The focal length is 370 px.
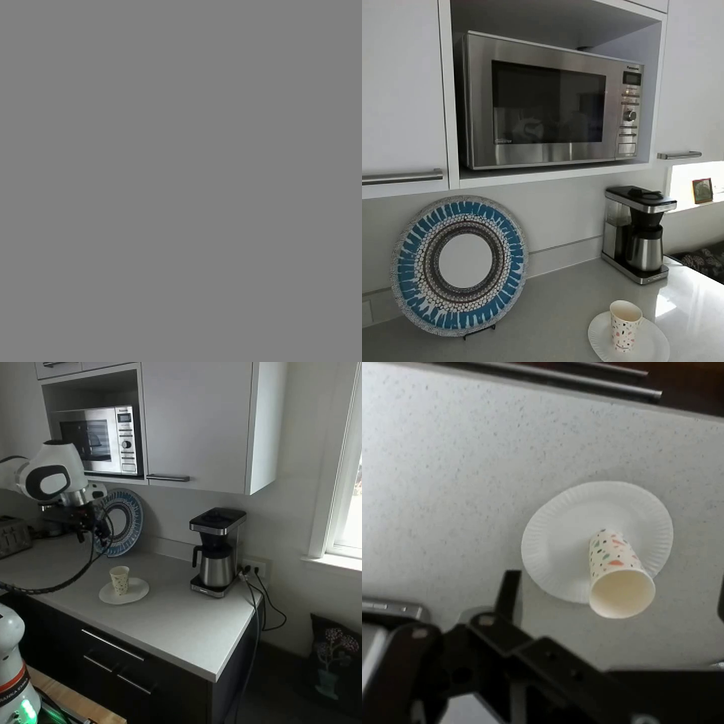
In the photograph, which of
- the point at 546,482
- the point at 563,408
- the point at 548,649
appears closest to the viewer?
the point at 548,649

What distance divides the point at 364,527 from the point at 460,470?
0.162 metres

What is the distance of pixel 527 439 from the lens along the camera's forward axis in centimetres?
44.2

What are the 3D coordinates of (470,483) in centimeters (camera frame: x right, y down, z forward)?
(-9.3, -7.6, 47.3)

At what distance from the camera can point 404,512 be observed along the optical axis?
1.623 feet

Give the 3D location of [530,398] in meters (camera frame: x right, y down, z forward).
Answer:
(-0.014, -0.163, 0.415)

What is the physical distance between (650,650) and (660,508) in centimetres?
29.5

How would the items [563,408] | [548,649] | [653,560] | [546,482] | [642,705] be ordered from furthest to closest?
[653,560] > [546,482] > [563,408] > [548,649] > [642,705]

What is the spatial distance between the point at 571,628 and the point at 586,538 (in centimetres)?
18.6

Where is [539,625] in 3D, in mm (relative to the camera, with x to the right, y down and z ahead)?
(-5, 137, 611)

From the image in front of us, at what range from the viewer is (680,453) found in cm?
45.4

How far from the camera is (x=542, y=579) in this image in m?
0.533

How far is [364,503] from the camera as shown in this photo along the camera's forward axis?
1.597 feet

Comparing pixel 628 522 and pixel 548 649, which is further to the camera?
pixel 628 522

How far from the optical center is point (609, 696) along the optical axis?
76 mm

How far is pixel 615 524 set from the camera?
502mm

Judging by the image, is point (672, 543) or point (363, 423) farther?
point (672, 543)

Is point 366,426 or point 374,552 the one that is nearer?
point 366,426

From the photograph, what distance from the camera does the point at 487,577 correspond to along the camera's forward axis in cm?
55.9

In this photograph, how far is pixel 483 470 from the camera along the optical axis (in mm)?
464

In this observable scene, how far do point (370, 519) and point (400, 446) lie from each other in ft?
0.384

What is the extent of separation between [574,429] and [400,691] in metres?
0.394

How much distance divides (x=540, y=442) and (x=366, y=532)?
0.270m
